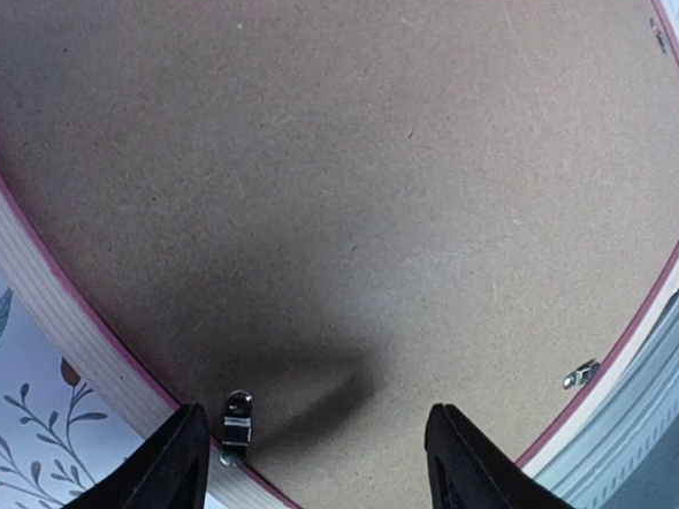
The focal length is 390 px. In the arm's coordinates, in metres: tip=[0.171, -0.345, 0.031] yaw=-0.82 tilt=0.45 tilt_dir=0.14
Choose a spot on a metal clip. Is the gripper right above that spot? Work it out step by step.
Metal clip: pixel (236, 416)
Going straight down, the gripper lands at: (304, 399)
Offset right in the image ≈ -0.020 m
Offset up in the image ≈ -0.002 m
Image right, in the arm's axes = (cos(yaw), sin(yaw)) = (cos(-0.82), sin(-0.82)) = (0.682, -0.731)
Image up, in the arm's axes = (-sin(yaw), cos(yaw)) = (0.731, 0.682)
Move = offset right × image right + offset up × image up = -0.020 × (0.682, -0.731) + (-0.002) × (0.731, 0.682) = (-0.015, 0.013) m
New position = tip + move = (0.171, -0.345) + (-0.015, 0.013) = (0.156, -0.332) m
Length of the move = √((-0.015)² + 0.013²) = 0.01985 m
Lined up (within 0.02 m)? 0.01985 < 0.02, so yes
